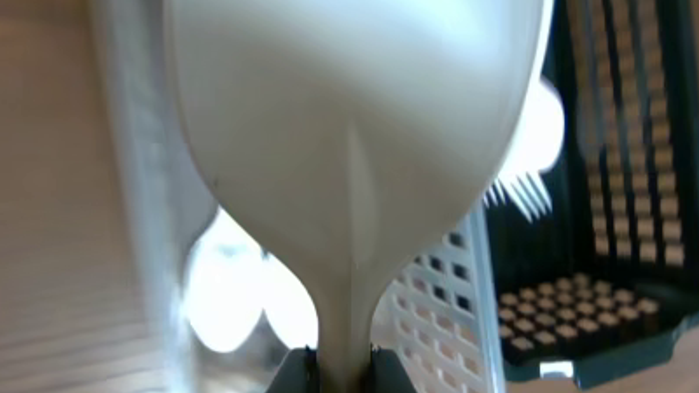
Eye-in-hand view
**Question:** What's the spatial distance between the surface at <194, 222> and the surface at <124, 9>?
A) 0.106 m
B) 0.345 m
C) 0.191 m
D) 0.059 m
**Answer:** A)

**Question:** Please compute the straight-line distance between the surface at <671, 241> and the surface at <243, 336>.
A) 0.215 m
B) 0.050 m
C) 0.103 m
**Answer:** A)

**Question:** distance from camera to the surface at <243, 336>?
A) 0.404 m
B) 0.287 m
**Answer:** B)

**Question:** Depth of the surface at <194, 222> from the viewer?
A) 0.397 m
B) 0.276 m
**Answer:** B)

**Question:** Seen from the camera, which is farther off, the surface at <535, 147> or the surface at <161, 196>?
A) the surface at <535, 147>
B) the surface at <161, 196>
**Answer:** A)

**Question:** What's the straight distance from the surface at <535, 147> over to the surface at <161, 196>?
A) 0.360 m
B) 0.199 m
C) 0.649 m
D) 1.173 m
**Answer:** B)

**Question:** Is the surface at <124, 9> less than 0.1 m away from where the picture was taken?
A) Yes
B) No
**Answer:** B)

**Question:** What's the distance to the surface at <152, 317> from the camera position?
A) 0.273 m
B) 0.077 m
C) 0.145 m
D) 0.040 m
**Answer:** A)

